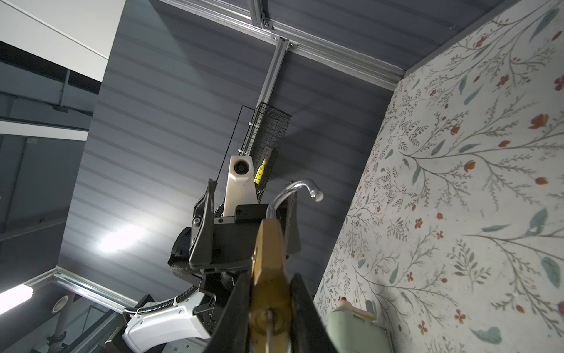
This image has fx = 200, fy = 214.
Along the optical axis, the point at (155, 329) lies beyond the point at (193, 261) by 6 inches.
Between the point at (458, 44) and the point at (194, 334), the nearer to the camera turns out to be the point at (194, 334).
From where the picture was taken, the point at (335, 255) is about 23 inches away.
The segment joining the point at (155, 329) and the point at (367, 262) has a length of 17 inches.
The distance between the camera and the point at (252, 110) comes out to 26 inches.
